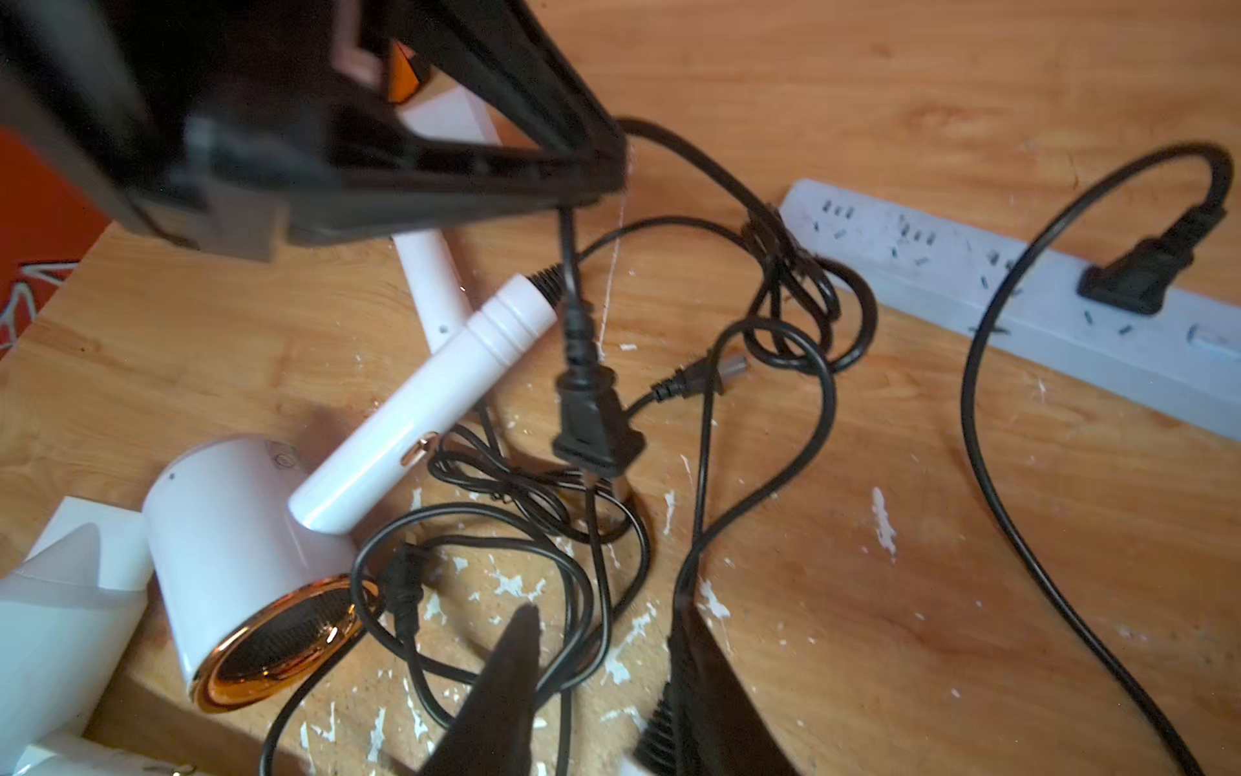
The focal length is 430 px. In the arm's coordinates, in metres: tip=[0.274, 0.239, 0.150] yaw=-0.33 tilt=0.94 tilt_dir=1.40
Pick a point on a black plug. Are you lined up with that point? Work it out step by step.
Black plug: at (1122, 289)
Spot straight below the gripper: (666, 616)
Error right in the image: about 0.213 m
Error up in the image: about 0.126 m
Image right, in the arm's axes = (cos(yaw), sin(yaw)) = (cos(-0.33), sin(-0.33)) = (0.946, -0.324)
Image up, in the arm's axes = (-sin(yaw), cos(yaw)) = (0.324, 0.946)
Move = error right * image right + error up * image up = 0.213 * (0.946, -0.324) + 0.126 * (0.324, 0.946) = (0.242, 0.050) m
Target = tip + move = (0.274, 0.239) + (0.242, 0.050) = (0.516, 0.289) m
Distance to move = sqrt(0.242^2 + 0.050^2) = 0.247 m
Lined up (within 0.02 m)? 0.247 >= 0.02, so no
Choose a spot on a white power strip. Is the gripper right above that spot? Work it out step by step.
White power strip: at (933, 265)
Spot straight below the gripper: (666, 616)
Error right in the image: about 0.151 m
Error up in the image: about 0.157 m
Image right, in the arm's axes = (cos(yaw), sin(yaw)) = (cos(-0.33), sin(-0.33)) = (0.946, -0.324)
Image up, in the arm's axes = (-sin(yaw), cos(yaw)) = (0.324, 0.946)
Move = error right * image right + error up * image up = 0.151 * (0.946, -0.324) + 0.157 * (0.324, 0.946) = (0.194, 0.100) m
Target = tip + move = (0.274, 0.239) + (0.194, 0.100) = (0.468, 0.339) m
Distance to move = sqrt(0.194^2 + 0.100^2) = 0.218 m
Lined up (within 0.02 m)? 0.218 >= 0.02, so no
